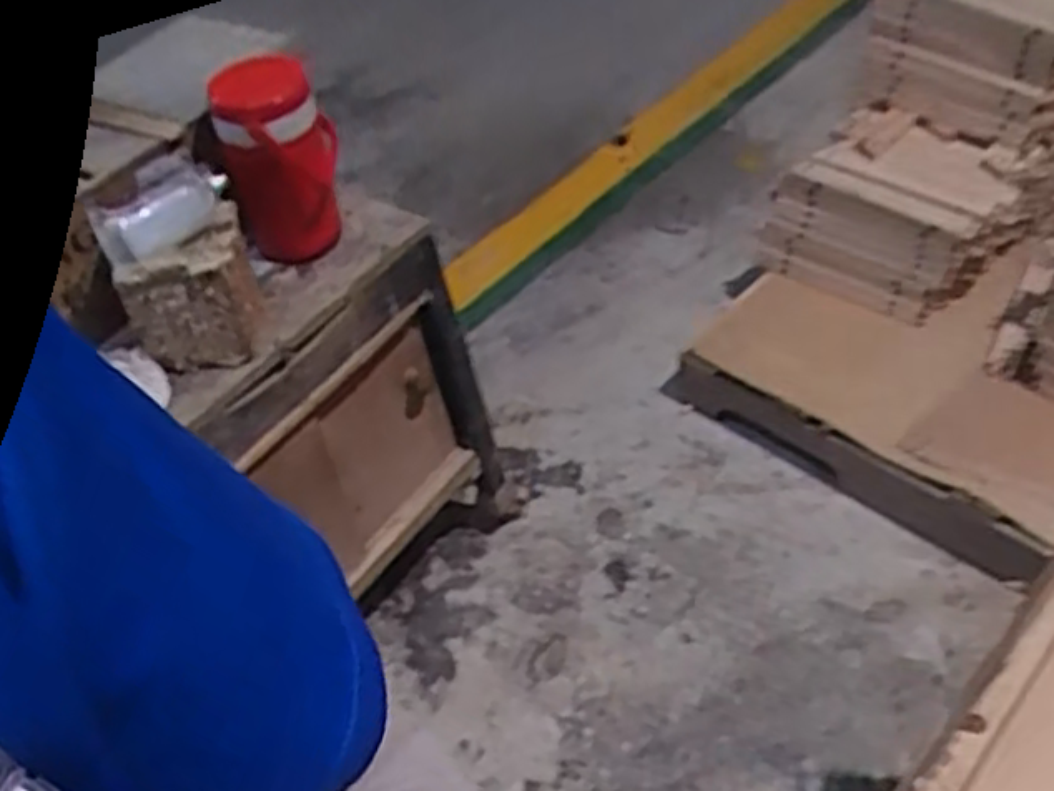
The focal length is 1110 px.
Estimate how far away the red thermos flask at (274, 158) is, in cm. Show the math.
Edges: (248, 58), (317, 258)
Actual size ≈ 23.2 cm
Size in pixels = sqrt((317 - 248)^2 + (258 - 58)^2) = 212 px
Distance = focal length * actual size / size in pixels = 1110 * 23.2 / 212 = 121.5 cm
